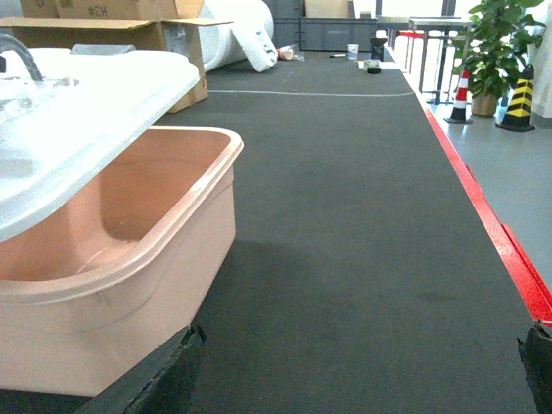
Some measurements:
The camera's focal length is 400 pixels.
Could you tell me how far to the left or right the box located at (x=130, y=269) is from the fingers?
left by 134 millimetres

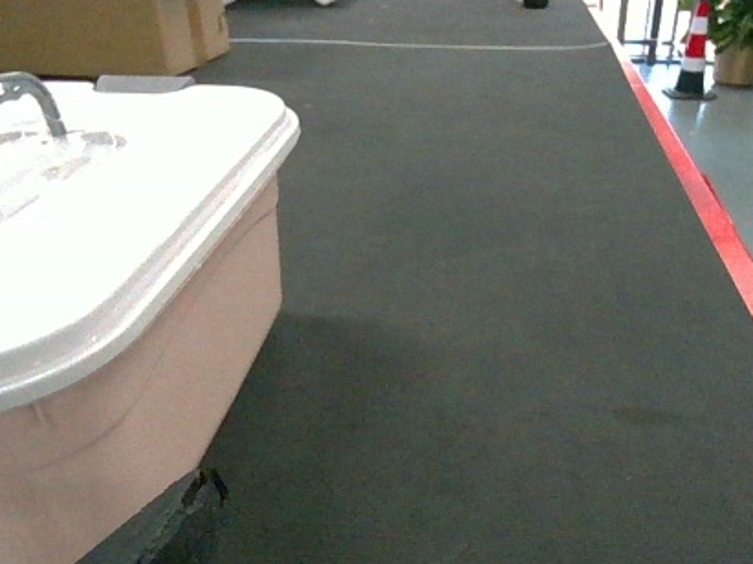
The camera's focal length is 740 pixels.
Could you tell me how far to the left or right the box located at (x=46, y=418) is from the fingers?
left by 154 millimetres

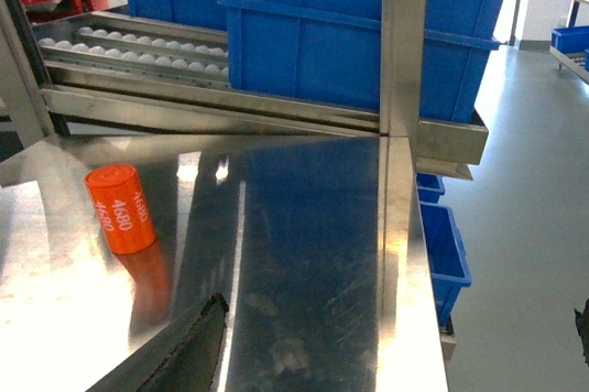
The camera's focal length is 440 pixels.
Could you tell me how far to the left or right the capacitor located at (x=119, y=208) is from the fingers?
left by 249 millimetres

